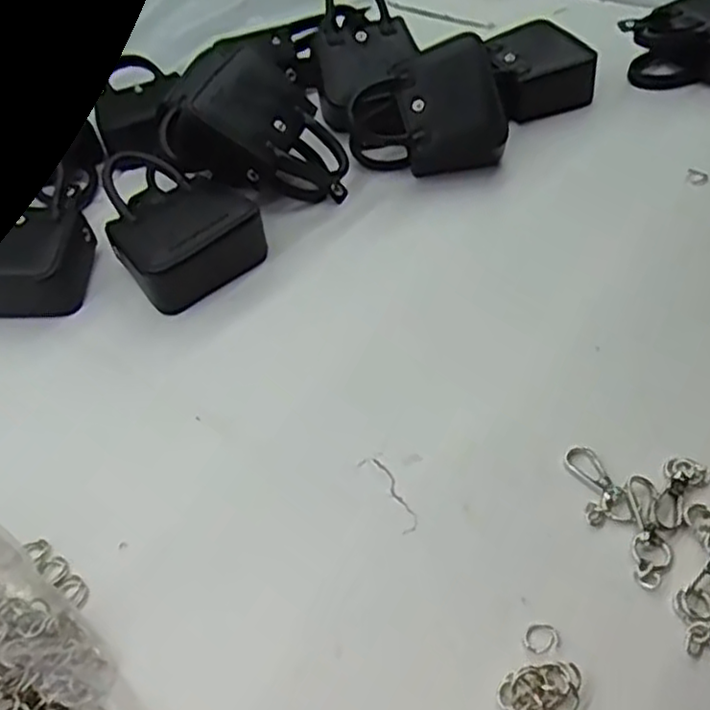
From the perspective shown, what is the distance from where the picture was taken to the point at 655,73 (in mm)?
523

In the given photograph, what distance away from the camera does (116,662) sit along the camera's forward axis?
278 mm

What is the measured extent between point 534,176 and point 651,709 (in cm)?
33.4

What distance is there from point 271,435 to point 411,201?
20.7cm

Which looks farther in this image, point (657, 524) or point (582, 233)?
point (582, 233)

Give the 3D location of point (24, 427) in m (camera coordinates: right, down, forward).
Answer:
(-0.163, 0.036, 0.363)

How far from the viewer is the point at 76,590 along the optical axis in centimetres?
30.2

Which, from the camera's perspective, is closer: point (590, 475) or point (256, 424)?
point (590, 475)

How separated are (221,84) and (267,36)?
0.159 m

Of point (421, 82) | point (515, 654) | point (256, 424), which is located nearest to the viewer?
point (515, 654)

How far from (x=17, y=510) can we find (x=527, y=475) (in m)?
0.226

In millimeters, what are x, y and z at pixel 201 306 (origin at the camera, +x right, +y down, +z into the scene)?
(-88, -28, 420)

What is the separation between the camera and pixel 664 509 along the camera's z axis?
0.297 metres

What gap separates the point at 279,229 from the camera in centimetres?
46.0

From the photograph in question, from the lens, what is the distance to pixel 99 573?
307 mm

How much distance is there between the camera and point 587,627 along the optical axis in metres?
0.272

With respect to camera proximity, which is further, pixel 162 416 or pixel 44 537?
pixel 162 416

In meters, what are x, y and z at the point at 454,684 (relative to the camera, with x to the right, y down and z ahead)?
(0.035, 0.117, 0.262)

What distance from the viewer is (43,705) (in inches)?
10.30

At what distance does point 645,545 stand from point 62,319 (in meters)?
0.328

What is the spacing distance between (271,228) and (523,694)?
30.5 centimetres

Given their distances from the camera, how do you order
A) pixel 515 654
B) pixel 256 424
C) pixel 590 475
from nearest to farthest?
pixel 515 654
pixel 590 475
pixel 256 424

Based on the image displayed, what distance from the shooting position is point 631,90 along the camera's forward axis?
519 mm
